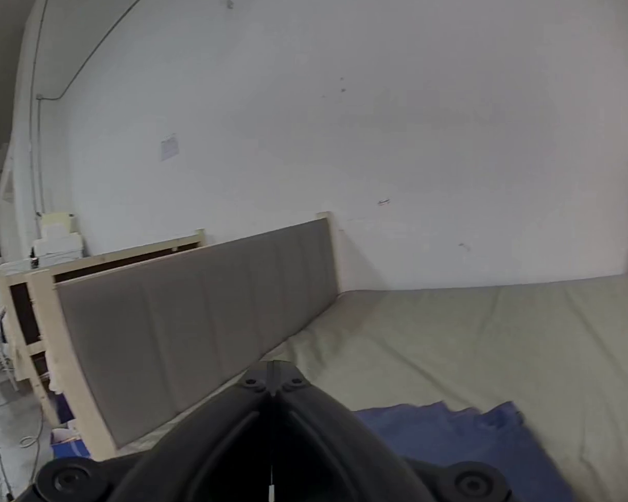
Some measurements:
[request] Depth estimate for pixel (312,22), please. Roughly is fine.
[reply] 47 inches
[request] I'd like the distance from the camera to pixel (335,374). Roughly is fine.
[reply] 27 inches
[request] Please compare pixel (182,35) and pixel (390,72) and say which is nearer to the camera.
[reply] pixel (390,72)
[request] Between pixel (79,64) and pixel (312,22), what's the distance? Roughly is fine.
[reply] 126 inches
